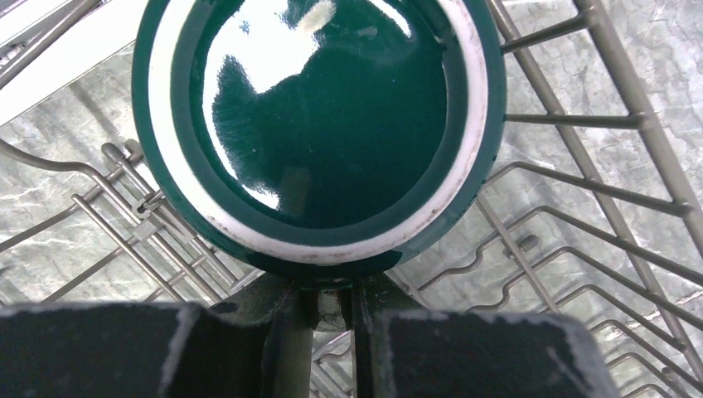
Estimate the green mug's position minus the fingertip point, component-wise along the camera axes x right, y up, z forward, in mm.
-1, 40, -66
